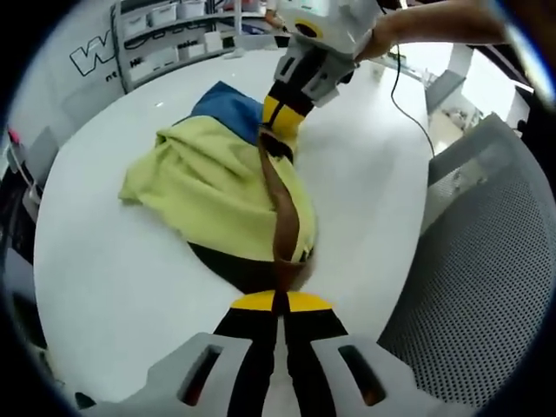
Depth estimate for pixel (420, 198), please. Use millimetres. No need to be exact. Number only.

186

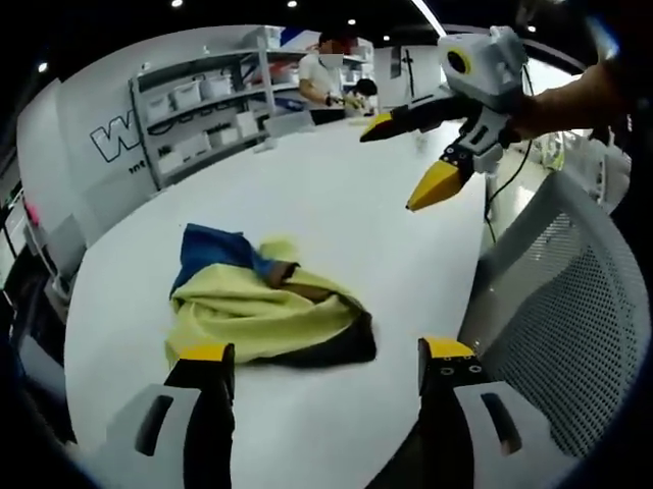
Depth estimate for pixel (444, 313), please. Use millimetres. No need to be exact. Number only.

203

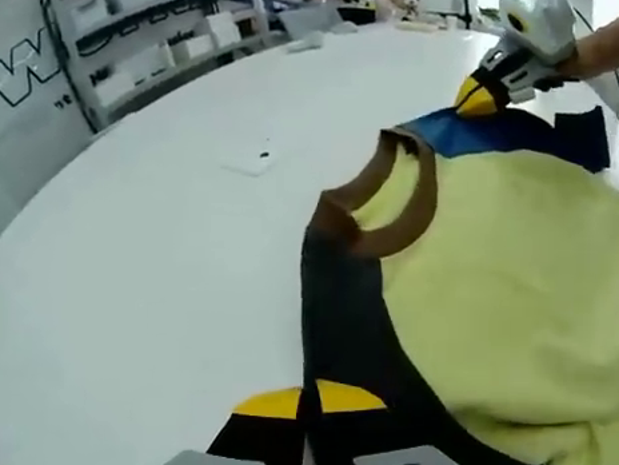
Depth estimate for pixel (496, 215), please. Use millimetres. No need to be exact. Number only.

188

